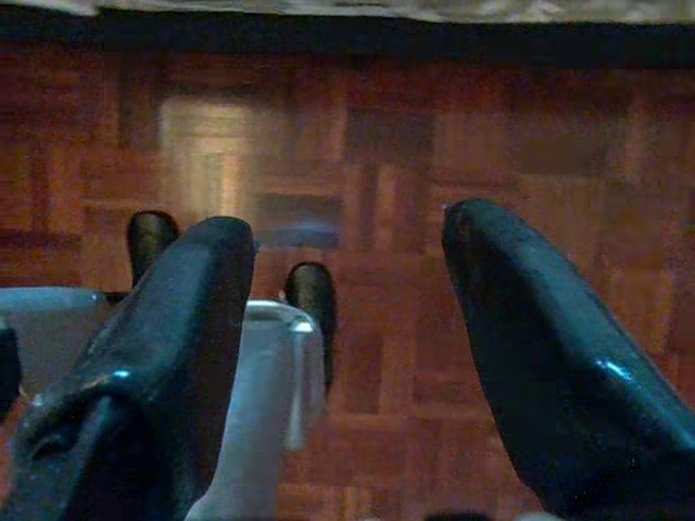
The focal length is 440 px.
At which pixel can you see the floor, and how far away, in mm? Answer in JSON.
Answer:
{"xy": [434, 142], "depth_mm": 647}

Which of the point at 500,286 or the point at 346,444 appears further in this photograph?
the point at 346,444

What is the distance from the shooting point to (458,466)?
2.357ft

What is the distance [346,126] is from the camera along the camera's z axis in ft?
2.111

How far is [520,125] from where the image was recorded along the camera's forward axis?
649mm

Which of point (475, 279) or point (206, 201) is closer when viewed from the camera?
point (475, 279)

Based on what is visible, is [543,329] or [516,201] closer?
[543,329]

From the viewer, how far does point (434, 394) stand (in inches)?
27.71

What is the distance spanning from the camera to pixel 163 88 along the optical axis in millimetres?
634

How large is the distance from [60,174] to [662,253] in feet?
3.037

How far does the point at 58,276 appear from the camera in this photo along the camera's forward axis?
67.0 cm

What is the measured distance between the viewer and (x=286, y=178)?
654mm

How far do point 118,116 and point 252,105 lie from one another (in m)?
0.196

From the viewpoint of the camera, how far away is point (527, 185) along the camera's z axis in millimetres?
669

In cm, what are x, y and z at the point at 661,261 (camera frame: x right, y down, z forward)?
(49.9, 0.9, 67.8)

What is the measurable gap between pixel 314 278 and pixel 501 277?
0.591m

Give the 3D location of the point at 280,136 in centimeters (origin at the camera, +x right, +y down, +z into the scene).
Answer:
(-9.1, -17.5, 64.6)

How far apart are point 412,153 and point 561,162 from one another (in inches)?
8.98
